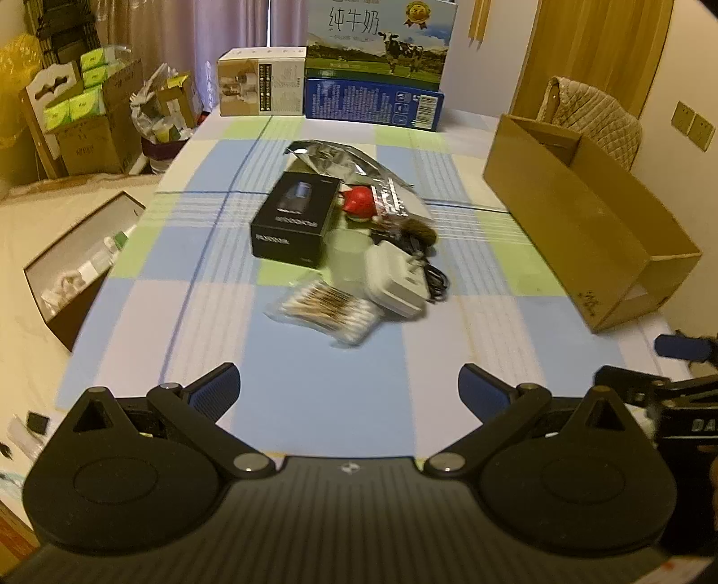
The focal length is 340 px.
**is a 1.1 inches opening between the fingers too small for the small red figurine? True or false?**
True.

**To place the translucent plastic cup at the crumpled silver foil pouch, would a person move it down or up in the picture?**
Up.

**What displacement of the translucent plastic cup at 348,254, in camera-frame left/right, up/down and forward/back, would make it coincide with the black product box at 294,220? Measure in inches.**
Left 2 inches, up 1 inch, back 1 inch.

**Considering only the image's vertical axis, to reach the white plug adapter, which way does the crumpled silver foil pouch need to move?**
Down.

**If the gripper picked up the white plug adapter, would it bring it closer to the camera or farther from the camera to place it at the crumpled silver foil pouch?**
Farther.

